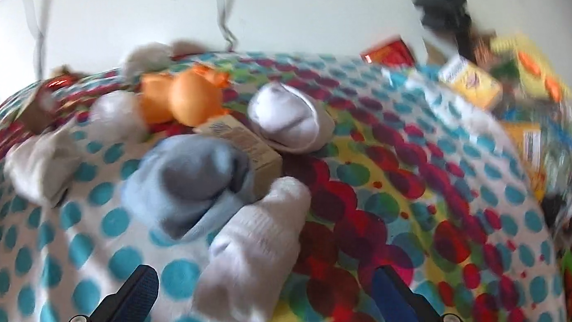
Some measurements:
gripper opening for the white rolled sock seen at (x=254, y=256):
37 mm
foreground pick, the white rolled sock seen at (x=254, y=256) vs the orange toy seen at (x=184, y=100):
the white rolled sock
